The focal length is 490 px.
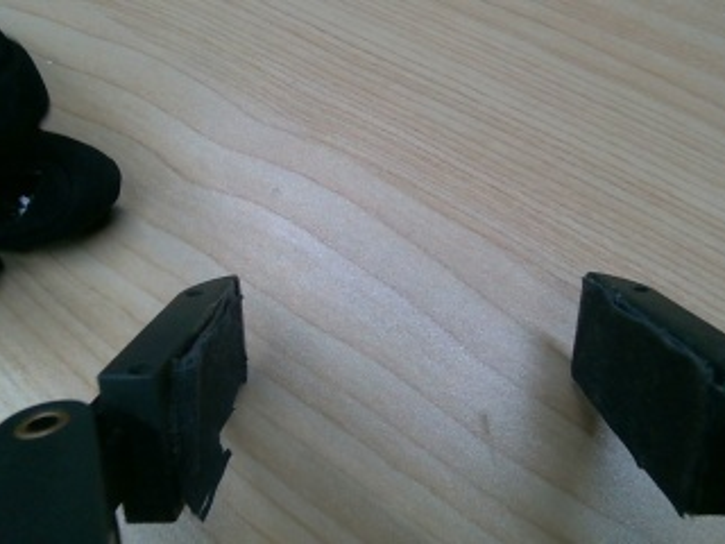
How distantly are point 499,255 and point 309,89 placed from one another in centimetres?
7.7

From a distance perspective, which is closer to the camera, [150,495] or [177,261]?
[150,495]

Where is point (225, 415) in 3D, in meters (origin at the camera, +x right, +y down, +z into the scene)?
(-0.022, 0.023, 0.080)

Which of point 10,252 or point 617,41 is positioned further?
point 617,41

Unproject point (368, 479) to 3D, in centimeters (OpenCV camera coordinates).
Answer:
(0.1, 4.0, 9.4)

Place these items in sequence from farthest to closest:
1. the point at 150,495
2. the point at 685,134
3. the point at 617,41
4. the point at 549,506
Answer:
the point at 617,41
the point at 685,134
the point at 549,506
the point at 150,495

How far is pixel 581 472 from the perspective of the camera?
0.10 metres

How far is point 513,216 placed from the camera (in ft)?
0.41

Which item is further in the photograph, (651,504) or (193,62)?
(193,62)

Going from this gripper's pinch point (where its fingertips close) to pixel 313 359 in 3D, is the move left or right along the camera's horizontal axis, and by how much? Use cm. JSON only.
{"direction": "left", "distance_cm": 2.1}

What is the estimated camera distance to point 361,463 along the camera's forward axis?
0.10 m

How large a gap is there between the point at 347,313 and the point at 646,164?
9.4 centimetres

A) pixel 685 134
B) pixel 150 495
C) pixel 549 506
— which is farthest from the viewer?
pixel 685 134

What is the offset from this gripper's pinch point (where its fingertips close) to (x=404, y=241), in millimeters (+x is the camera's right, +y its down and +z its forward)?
(0, -14, 9)

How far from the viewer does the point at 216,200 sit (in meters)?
0.13

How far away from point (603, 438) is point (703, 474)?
0.128ft

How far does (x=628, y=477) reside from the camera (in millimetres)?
95

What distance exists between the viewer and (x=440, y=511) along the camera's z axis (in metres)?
0.09

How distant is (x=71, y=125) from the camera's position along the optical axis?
14.1 cm

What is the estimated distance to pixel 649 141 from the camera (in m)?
0.14

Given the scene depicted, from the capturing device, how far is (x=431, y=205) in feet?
0.42

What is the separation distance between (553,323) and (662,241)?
0.04 meters

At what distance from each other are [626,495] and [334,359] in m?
0.06

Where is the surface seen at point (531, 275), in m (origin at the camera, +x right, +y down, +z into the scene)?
(0.040, 0.001, 0.117)

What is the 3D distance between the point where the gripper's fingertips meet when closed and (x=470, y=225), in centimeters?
2.7

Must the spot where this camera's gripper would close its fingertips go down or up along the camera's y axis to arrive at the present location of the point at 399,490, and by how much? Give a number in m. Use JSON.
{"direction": "down", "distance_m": 0.035}

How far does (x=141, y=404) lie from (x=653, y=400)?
69mm
